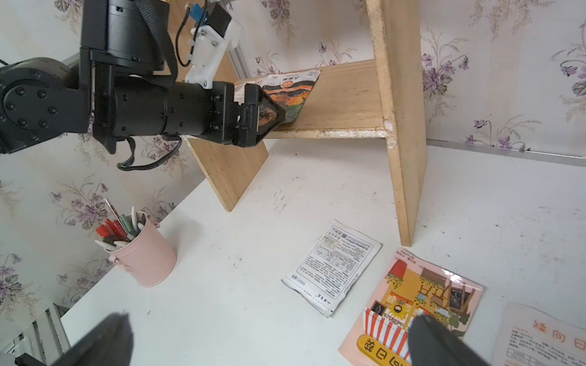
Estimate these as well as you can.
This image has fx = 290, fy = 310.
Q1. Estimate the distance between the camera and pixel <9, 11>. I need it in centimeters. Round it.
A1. Approximately 48 cm.

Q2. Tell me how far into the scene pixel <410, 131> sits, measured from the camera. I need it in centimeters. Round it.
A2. Approximately 43 cm.

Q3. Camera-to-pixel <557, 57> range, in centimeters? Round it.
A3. Approximately 48 cm.

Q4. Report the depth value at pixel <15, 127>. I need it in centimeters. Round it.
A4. Approximately 22 cm.

